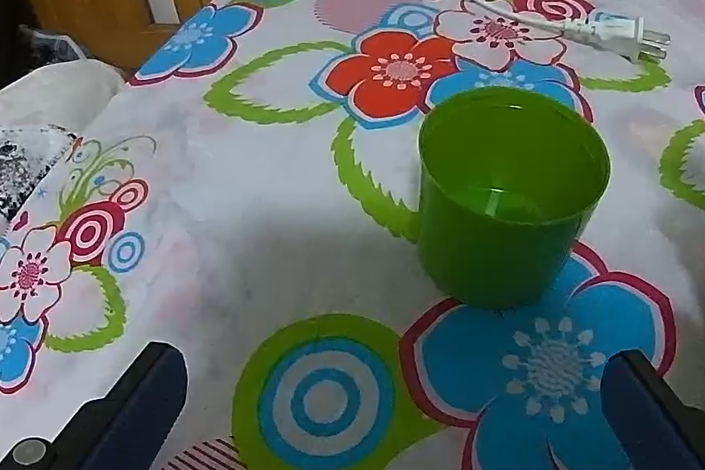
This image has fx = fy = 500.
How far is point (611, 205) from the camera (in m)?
0.17
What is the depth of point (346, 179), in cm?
18.3
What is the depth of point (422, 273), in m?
0.16
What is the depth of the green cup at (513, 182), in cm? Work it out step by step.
Physical span ≈ 6.5 cm
Opposite edges: (512, 307), (515, 90)
Span in pixels = √((515 − 512)² + (307 − 90)²) = 217 px
Depth = focal length × physical span ÷ span in pixels = 500 × 6.5 ÷ 217 = 15.0 cm
